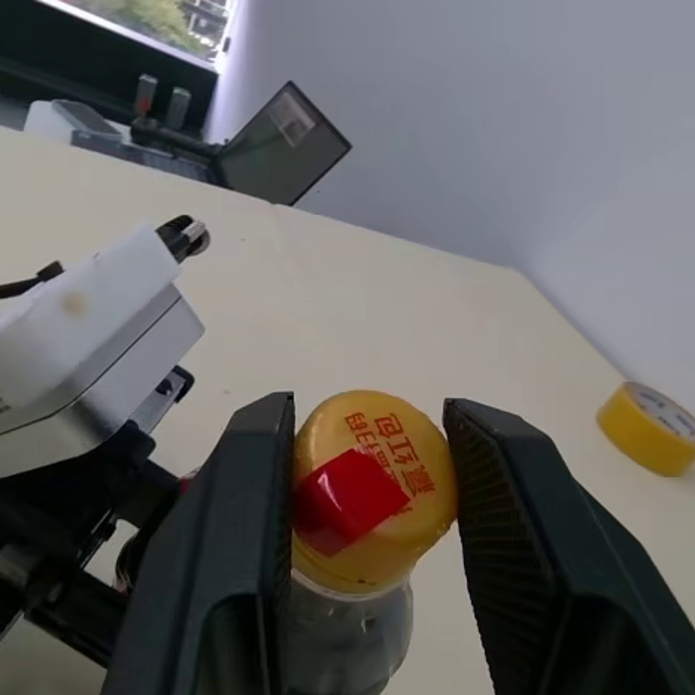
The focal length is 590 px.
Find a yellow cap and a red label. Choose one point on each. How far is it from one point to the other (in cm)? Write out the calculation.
Yellow cap: pixel (363, 424), depth ~ 9.1 cm
Red label: pixel (349, 495), depth ~ 8.2 cm
Gap in the image plane ~ 0.9 cm
Depth gap = 9.1 - 8.2 = 0.9 cm
Distance = sqrt(gap in the image plane**2 + depth gap**2) = sqrt(0.9**2 + 0.9**2) = 1.3 cm
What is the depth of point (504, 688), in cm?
7.4
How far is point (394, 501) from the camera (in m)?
0.083
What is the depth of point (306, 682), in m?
0.102
